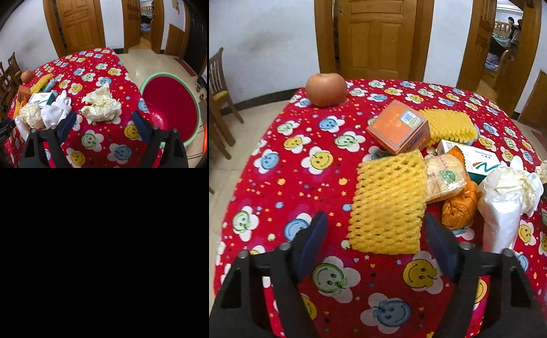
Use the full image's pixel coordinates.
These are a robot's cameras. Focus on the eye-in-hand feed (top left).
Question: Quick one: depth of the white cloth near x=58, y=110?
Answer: 119 millimetres, roughly.

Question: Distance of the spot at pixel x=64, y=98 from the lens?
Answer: Close to 148 millimetres.

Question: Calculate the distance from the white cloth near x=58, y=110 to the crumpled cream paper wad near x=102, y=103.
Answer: Somewhere around 79 millimetres.

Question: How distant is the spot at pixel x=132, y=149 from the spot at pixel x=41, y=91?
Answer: 260 millimetres or so.

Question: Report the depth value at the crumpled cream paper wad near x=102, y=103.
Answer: It's 114 millimetres away.

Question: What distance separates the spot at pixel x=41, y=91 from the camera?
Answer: Looks like 179 millimetres.

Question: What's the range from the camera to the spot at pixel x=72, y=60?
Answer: Estimated at 307 millimetres.

